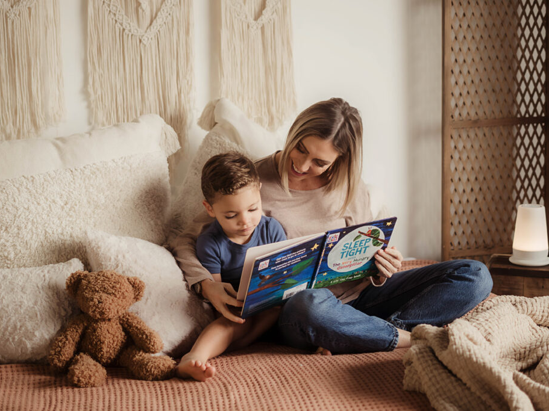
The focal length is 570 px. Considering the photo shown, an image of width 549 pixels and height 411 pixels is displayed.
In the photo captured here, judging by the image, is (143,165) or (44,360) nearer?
(44,360)

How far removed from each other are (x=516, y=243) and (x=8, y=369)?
174 centimetres

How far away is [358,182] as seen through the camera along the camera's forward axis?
5.72ft

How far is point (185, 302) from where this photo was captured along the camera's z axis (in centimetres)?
151

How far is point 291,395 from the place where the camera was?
121cm

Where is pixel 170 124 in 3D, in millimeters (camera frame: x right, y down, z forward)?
(-365, -285, 2006)

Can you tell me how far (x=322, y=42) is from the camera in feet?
7.46

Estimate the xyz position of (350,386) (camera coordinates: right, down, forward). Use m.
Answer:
(0.16, 0.39, 1.25)

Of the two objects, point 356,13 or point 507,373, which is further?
point 356,13

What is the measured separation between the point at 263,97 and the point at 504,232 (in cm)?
131

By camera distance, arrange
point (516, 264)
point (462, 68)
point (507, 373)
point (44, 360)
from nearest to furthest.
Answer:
point (507, 373)
point (44, 360)
point (516, 264)
point (462, 68)

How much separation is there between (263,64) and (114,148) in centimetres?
70

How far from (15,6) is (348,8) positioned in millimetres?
1235

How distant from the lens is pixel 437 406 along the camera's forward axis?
1.15m

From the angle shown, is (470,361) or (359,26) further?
(359,26)

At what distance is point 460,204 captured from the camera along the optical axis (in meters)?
2.59

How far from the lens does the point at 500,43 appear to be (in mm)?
2522

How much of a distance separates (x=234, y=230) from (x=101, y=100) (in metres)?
0.74

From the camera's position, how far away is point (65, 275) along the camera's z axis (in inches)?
57.1

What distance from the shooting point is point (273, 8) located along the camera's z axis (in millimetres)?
2102

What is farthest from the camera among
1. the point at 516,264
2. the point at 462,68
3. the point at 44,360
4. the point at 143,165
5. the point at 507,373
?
the point at 462,68

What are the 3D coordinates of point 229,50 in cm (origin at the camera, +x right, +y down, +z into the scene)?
(-16, -56, 206)

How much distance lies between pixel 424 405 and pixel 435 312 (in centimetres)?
44
